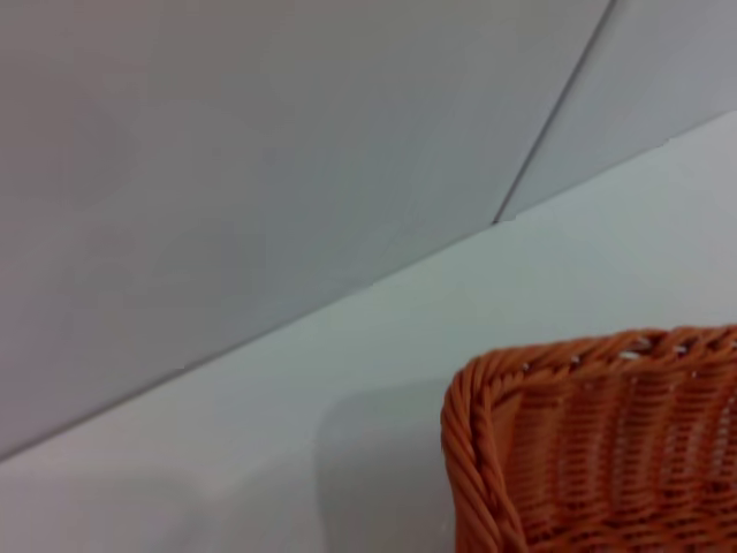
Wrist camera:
Depth of point column 166, row 52 from the viewer?

18.2 cm

Point column 395, row 103 to point column 618, row 461, how far?

17.6 cm

Report the depth value at point column 366, row 195.

29.5 cm

Distance between point column 366, row 195 and point column 401, row 501 please

13.0 cm

What's the depth to point column 401, row 501?

29.6 cm

Which is nearest the camera out of point column 618, row 461 and point column 395, row 103?

point column 395, row 103

Estimate the distance from the camera to point column 221, row 482.

28.6 cm

Need depth of point column 65, row 461 from the camera.

27.9 cm

